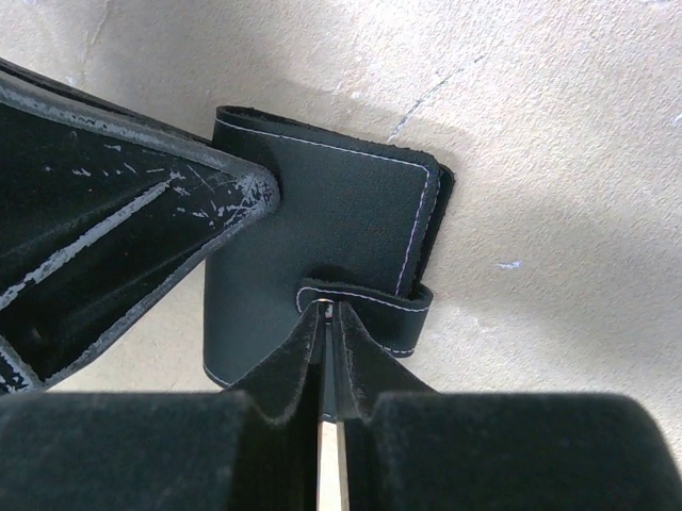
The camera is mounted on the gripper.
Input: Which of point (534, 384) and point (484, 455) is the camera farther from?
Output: point (534, 384)
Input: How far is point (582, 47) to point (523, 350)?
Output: 9.5 cm
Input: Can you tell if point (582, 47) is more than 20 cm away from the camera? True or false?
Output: false
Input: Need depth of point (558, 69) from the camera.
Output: 12.5 cm
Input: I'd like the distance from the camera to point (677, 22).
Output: 11.4 cm
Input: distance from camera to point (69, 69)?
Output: 17.1 cm
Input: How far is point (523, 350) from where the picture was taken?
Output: 15.9 cm
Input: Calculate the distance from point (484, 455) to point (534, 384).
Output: 14.7 cm
